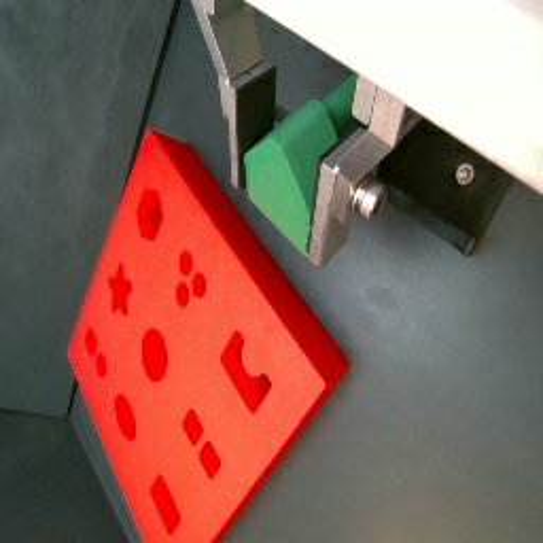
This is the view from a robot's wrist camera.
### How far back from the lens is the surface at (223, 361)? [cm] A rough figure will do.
26 centimeters

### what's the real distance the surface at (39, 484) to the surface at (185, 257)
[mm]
332 millimeters

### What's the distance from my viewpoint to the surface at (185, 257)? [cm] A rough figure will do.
28 centimeters

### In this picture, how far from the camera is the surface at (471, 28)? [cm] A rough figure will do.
6 centimeters

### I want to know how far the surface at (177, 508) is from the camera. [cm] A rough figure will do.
31 centimeters

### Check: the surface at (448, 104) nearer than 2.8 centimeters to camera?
No

